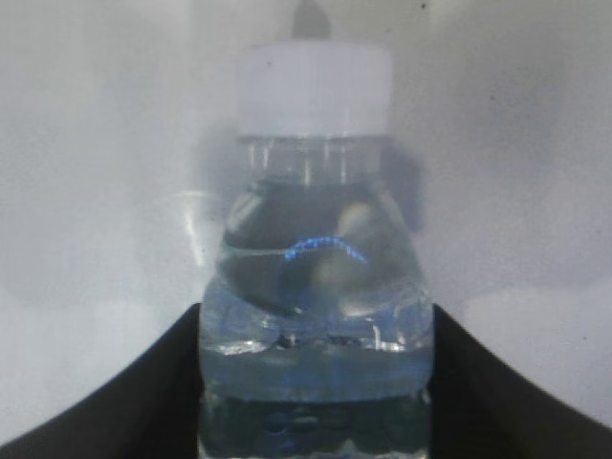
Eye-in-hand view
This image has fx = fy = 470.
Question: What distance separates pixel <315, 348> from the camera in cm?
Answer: 9

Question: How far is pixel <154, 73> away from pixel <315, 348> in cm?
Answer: 8

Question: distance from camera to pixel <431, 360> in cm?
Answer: 10

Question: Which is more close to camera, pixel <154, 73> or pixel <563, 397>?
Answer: pixel <154, 73>

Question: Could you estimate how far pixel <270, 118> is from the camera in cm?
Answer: 12

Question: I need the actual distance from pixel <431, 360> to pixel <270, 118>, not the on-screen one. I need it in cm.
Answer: 7

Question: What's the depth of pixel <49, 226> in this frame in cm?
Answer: 13

